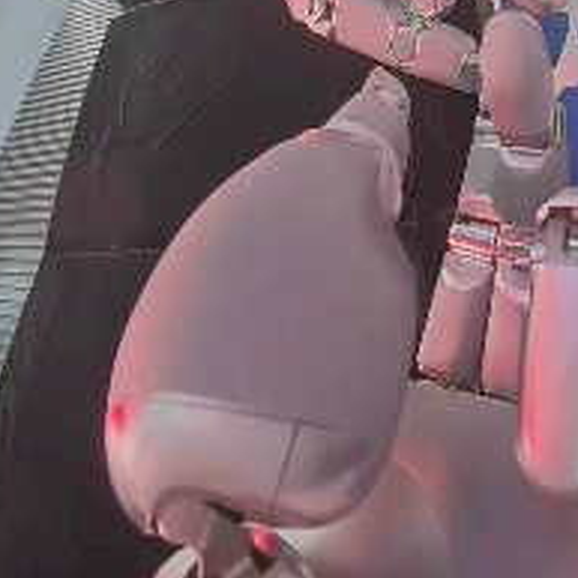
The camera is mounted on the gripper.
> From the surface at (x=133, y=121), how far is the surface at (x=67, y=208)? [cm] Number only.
32.4
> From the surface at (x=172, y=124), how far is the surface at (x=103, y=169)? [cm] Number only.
27.6
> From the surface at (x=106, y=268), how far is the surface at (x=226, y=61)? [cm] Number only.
57.8
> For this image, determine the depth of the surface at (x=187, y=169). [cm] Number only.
106.0
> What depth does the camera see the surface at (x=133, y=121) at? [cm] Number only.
119.9
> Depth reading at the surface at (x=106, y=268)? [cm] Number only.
112.8
